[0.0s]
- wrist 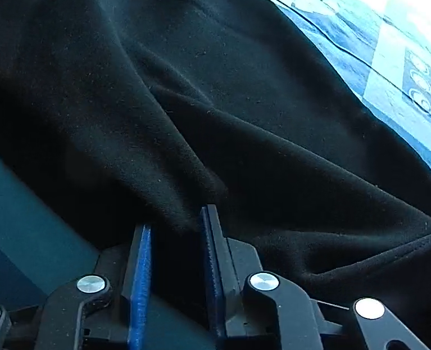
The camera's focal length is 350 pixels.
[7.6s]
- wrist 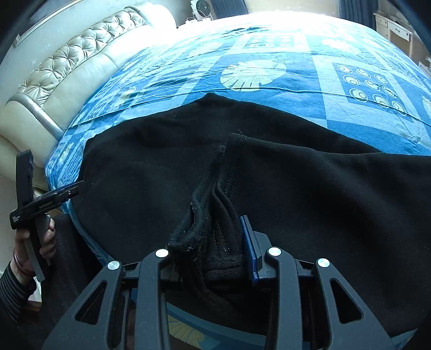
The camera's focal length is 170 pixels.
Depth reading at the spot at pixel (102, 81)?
30 inches
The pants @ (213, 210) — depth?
5 inches
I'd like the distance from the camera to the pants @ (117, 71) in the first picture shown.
6 inches
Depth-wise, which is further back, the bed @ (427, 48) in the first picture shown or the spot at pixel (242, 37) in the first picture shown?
The bed @ (427, 48) in the first picture shown
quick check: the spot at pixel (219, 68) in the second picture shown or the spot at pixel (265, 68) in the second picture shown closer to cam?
The spot at pixel (265, 68) in the second picture shown
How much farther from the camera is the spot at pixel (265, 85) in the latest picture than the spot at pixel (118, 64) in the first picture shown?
3 inches
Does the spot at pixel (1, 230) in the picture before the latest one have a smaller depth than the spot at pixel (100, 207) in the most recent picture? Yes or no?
Yes
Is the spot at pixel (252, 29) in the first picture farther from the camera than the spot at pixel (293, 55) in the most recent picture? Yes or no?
No
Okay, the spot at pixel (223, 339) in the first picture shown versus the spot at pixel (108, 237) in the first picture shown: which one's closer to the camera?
The spot at pixel (223, 339) in the first picture shown
